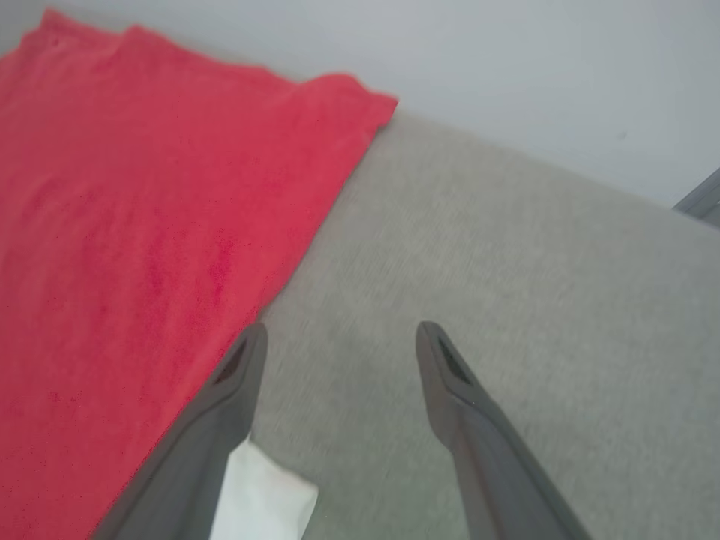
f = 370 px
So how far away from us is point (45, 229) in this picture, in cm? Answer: In camera coordinates, point (45, 229) has a depth of 22.3 cm.
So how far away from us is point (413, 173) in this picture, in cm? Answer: In camera coordinates, point (413, 173) has a depth of 27.6 cm.
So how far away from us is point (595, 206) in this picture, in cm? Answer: In camera coordinates, point (595, 206) has a depth of 28.6 cm.
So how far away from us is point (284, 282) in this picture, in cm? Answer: In camera coordinates, point (284, 282) has a depth of 22.0 cm.
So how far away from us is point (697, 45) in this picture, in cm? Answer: In camera coordinates, point (697, 45) has a depth of 33.8 cm.
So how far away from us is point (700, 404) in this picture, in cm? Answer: In camera coordinates, point (700, 404) has a depth of 22.0 cm.
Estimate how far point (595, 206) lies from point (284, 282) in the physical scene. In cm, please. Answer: Point (284, 282) and point (595, 206) are 23.6 cm apart.
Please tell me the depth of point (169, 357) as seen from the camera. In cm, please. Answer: The scene depth at point (169, 357) is 19.5 cm.
